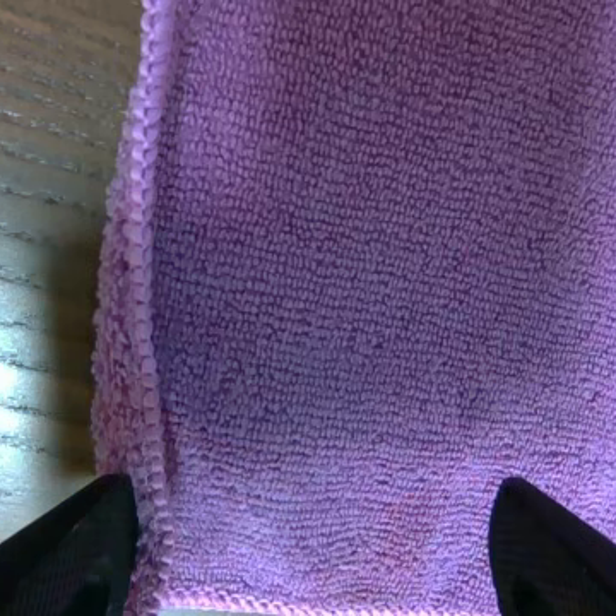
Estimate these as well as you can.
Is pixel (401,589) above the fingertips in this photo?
No.
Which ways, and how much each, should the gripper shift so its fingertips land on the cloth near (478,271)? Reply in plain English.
From the current fingertip position, the cloth near (478,271) is reached by moving 3.4 cm to the right, 3.1 cm up and 3.1 cm forward.
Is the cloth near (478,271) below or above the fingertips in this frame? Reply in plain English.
The cloth near (478,271) appears above the fingertips in the frame.
